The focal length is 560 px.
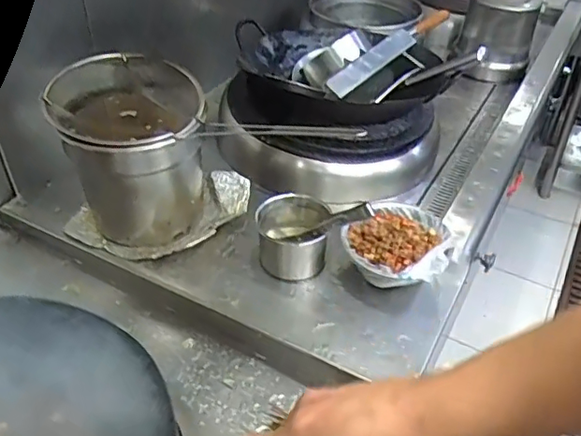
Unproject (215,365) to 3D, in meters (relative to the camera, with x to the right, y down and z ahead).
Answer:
(-0.112, 0.221, 0.843)

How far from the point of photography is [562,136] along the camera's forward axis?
2.614 metres

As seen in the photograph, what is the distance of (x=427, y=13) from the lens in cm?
160.2

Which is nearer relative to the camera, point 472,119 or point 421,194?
point 421,194

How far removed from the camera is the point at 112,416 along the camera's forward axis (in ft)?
1.842

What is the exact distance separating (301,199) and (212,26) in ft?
2.884

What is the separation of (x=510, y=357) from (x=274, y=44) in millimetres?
1030

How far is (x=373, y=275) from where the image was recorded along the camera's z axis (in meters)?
0.840

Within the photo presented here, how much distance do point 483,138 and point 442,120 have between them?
139mm

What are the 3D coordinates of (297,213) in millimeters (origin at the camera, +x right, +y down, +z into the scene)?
(12, -7, 926)

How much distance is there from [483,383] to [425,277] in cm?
43.9

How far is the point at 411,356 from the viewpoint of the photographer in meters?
0.785

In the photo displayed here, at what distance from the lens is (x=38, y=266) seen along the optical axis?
1008 mm

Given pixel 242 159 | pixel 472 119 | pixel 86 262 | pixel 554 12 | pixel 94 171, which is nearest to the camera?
pixel 94 171

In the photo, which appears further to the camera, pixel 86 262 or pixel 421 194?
pixel 421 194

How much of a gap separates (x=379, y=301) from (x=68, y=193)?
59.4 cm

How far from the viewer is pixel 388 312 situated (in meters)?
0.851

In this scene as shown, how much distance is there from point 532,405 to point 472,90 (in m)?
1.282

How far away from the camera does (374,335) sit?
0.819 meters

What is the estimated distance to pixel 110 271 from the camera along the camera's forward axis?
963 mm

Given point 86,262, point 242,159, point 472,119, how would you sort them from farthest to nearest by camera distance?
point 472,119 → point 242,159 → point 86,262

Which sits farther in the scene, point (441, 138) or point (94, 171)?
point (441, 138)

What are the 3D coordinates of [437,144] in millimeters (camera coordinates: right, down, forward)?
(325, -162, 1246)
